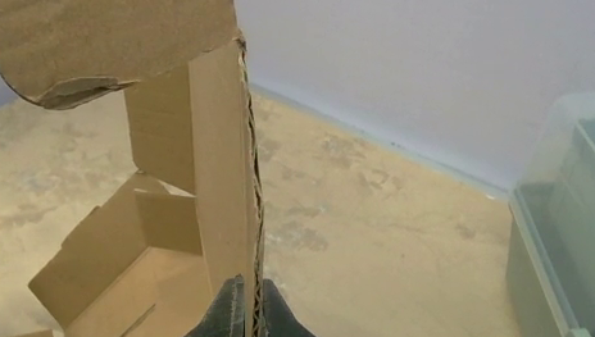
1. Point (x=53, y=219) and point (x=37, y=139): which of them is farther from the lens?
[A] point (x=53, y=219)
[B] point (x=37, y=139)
[B]
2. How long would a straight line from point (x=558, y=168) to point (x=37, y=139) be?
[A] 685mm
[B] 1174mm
[A]
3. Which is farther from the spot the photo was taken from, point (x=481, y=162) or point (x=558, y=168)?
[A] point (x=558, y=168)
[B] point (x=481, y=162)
[B]
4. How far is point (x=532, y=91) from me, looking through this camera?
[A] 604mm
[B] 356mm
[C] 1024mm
[A]
